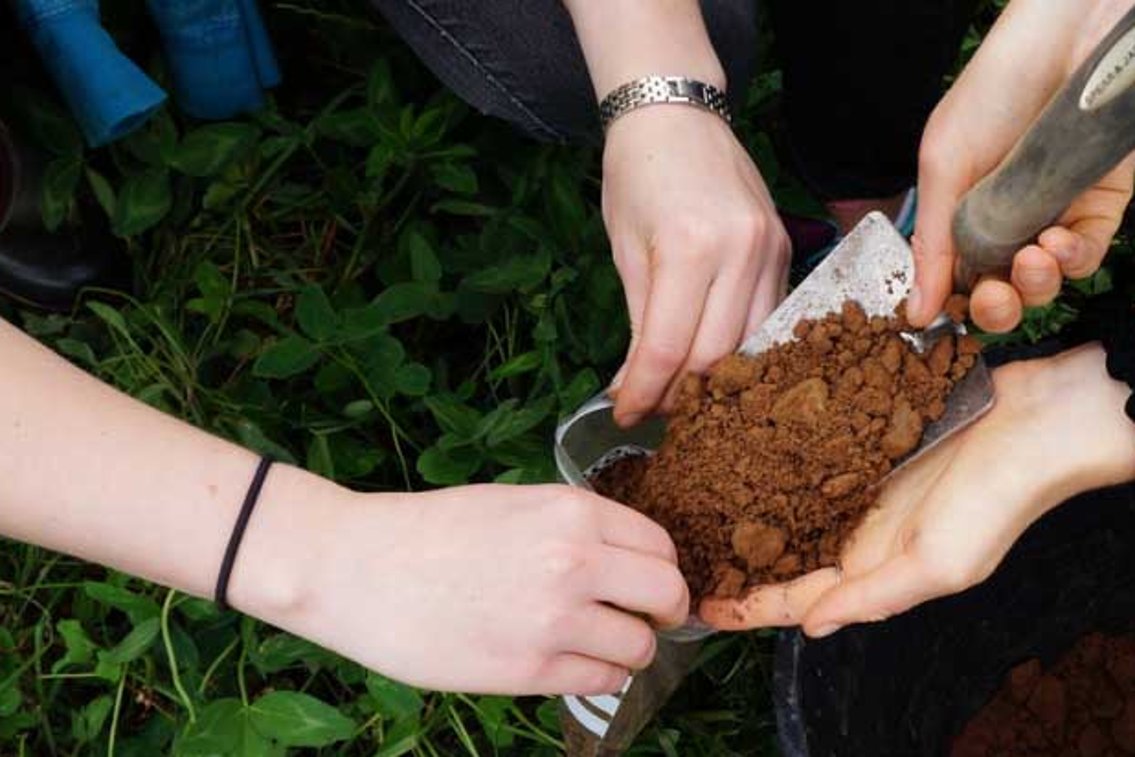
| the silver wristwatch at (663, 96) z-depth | 0.808 m. |
